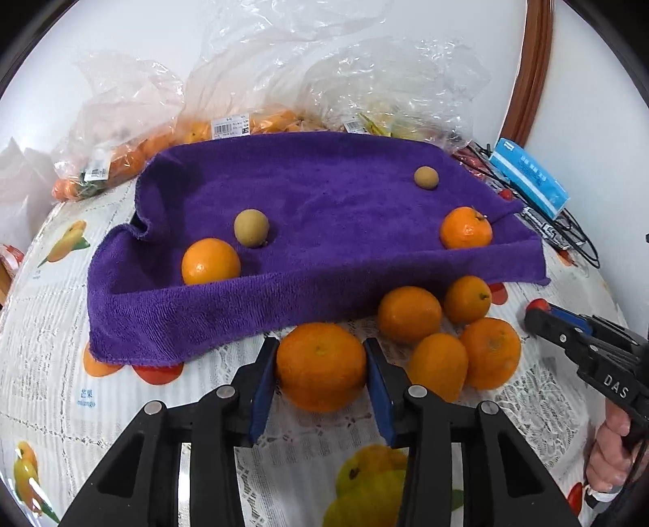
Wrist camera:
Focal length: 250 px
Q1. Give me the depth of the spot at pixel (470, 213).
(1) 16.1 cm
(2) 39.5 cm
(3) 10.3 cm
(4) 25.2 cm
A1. 1

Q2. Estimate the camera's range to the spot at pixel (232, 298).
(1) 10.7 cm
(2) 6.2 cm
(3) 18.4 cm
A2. 1

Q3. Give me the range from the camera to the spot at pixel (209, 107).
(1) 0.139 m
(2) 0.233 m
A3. 2

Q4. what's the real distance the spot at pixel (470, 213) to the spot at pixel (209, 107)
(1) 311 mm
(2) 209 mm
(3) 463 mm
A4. 1

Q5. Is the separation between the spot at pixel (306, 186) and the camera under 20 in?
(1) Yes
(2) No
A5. 1

